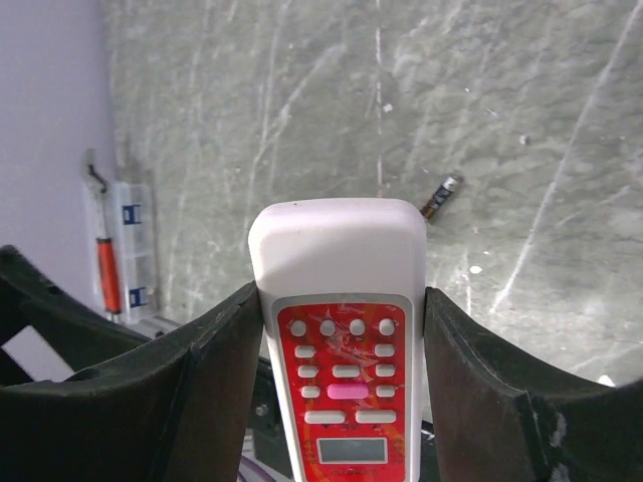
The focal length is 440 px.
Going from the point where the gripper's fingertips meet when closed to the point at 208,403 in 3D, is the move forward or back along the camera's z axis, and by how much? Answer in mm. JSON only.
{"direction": "back", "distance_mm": 56}

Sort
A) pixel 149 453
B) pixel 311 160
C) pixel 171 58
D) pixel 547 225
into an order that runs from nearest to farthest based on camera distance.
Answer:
pixel 149 453 → pixel 547 225 → pixel 311 160 → pixel 171 58

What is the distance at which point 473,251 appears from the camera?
0.305m

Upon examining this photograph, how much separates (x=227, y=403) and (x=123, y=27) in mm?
672

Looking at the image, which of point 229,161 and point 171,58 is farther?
point 171,58

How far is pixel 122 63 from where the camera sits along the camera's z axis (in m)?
0.644

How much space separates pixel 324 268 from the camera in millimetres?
132

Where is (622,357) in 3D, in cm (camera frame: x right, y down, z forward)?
(18.1, 7.1, 24.6)

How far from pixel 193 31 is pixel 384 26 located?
0.901ft

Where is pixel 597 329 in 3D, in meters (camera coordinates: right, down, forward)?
(0.170, 0.055, 0.254)

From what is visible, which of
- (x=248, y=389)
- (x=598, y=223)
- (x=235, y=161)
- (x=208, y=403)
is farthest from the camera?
(x=235, y=161)

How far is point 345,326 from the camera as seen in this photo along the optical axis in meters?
0.142

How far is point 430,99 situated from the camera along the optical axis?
31.3cm

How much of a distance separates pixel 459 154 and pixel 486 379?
0.257m

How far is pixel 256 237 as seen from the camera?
0.132 meters

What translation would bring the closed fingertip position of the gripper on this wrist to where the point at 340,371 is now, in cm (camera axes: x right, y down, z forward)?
(-0.1, 2.7, 0.0)

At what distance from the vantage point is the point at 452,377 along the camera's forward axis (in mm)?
94

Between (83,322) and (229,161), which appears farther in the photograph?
(229,161)

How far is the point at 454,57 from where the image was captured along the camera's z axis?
29.5 cm

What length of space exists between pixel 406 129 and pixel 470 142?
55 millimetres

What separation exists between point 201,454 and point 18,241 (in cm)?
68.1

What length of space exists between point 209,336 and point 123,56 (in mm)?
663

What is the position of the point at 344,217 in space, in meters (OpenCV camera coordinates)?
(0.007, -0.007, 0.126)

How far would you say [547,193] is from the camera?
264 millimetres

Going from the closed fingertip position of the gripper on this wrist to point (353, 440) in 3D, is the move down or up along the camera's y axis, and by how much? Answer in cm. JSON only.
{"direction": "down", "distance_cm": 5.9}

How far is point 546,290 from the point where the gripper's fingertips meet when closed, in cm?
18.6

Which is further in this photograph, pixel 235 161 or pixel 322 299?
pixel 235 161
